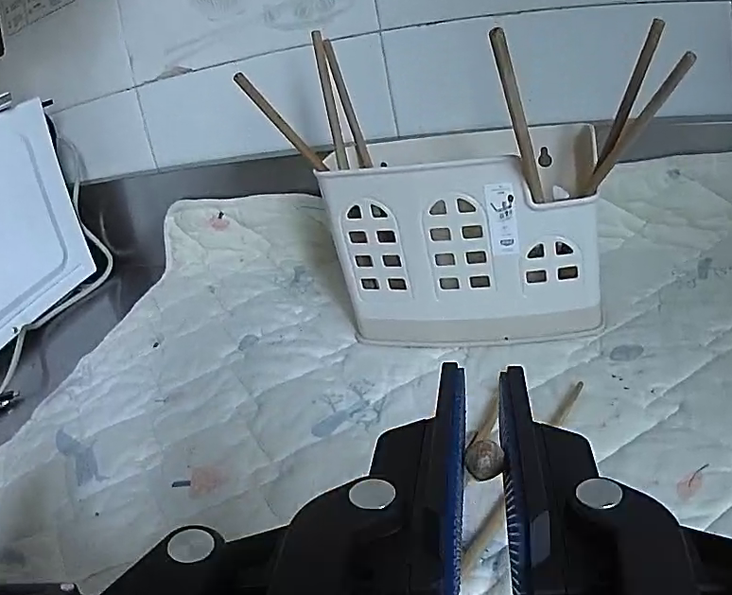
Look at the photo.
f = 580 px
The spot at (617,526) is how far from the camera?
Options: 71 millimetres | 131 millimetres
71 millimetres
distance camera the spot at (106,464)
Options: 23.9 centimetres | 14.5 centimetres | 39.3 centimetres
39.3 centimetres
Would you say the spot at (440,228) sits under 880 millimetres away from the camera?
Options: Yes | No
Yes
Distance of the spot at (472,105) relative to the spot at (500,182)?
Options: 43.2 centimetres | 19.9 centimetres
19.9 centimetres
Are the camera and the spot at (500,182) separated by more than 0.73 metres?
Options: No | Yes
No
